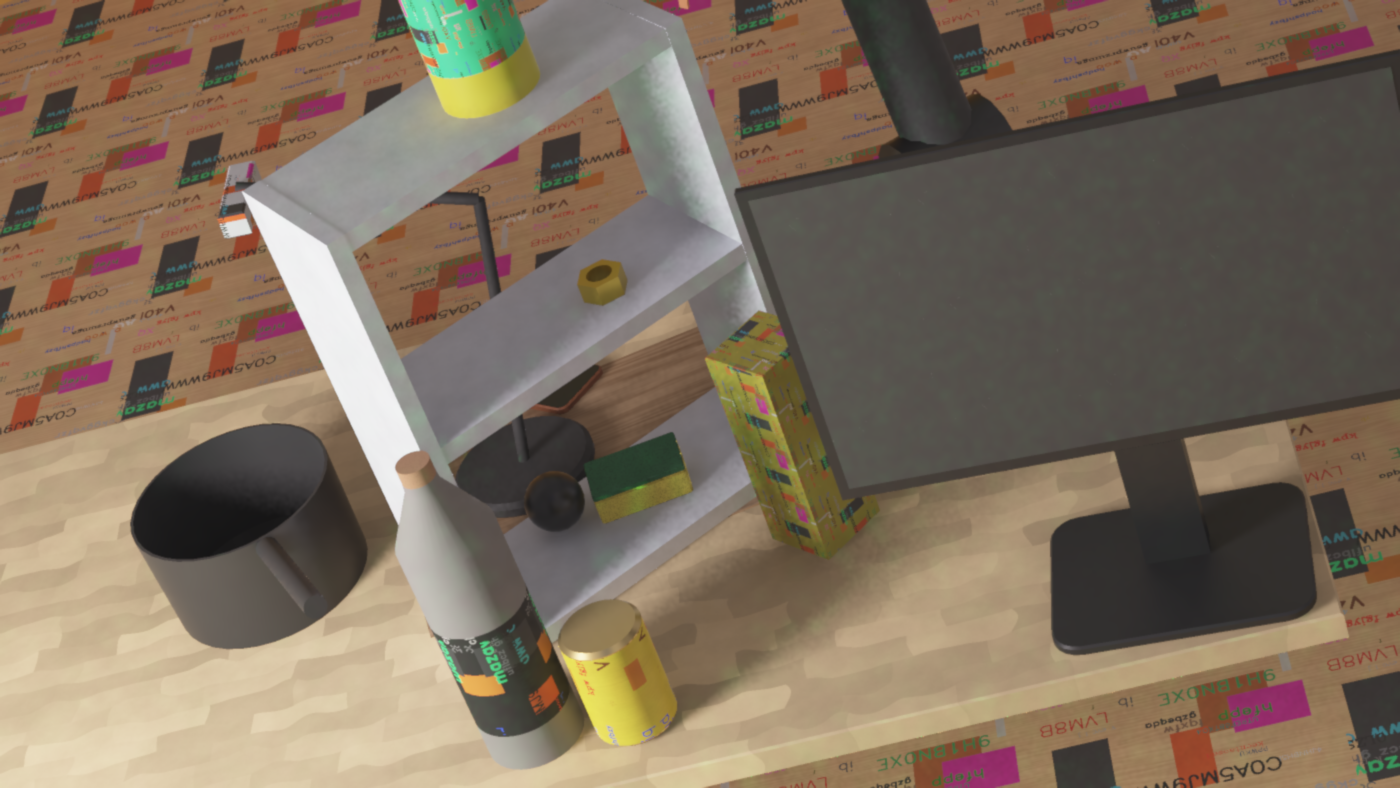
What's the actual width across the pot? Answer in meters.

0.19

